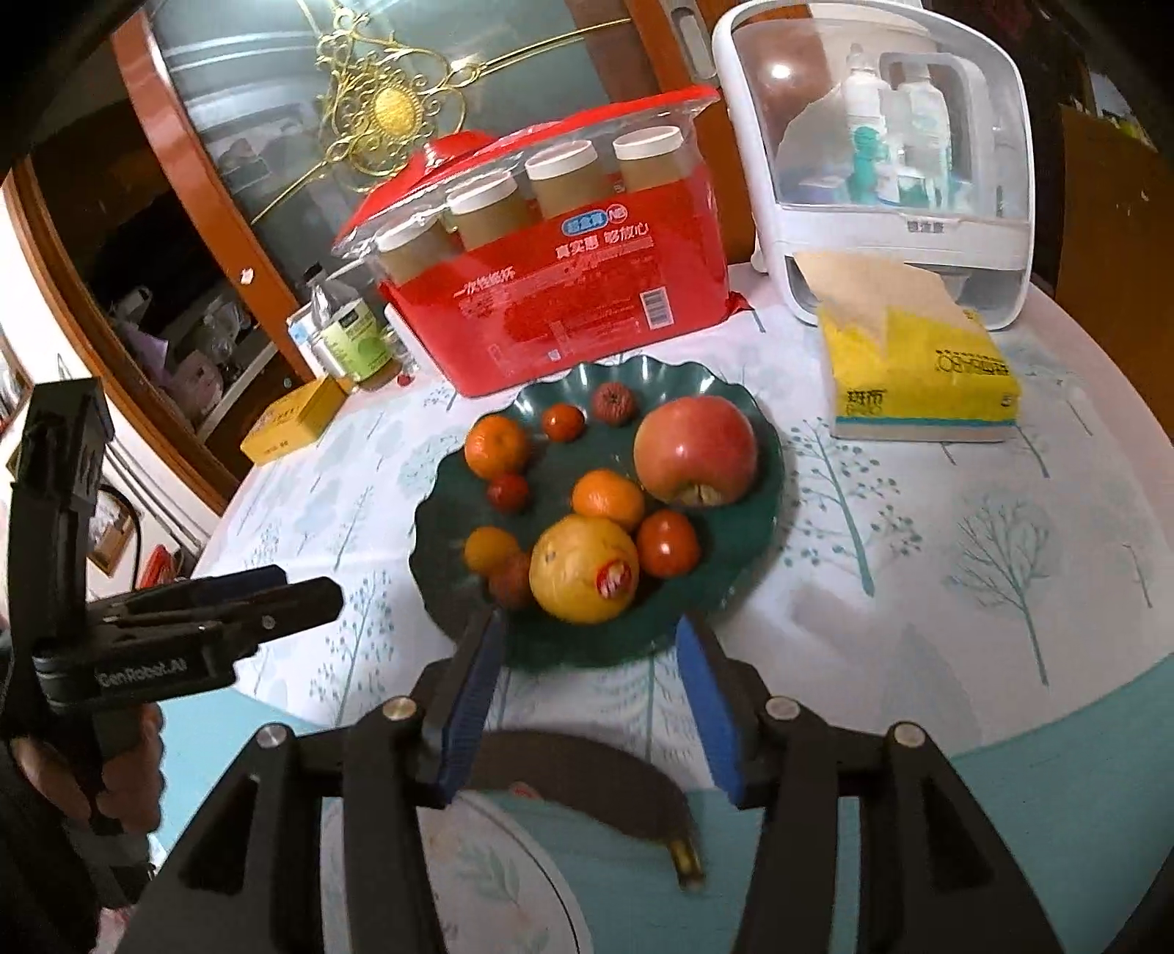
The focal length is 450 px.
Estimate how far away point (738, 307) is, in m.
0.379
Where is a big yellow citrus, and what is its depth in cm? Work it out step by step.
Location: (585, 567)
Opposite edges: (530, 563), (639, 577)
Size in pixels = sqrt((639 - 530)**2 + (577 - 563)**2) = 110 px
True size ~ 5.3 cm
Distance = focal length * true size / size in pixels = 450 * 5.3 / 110 = 21.7 cm
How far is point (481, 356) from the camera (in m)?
0.381
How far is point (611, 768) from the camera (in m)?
0.160
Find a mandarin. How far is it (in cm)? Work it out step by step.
Location: (607, 501)
Opposite edges: (575, 485), (646, 510)
Size in pixels = sqrt((646 - 575)**2 + (510 - 485)**2) = 75 px
True size ~ 4.0 cm
Distance = focal length * true size / size in pixels = 450 * 4.0 / 75 = 24.0 cm
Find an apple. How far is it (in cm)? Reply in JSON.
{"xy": [695, 450], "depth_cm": 21.3}
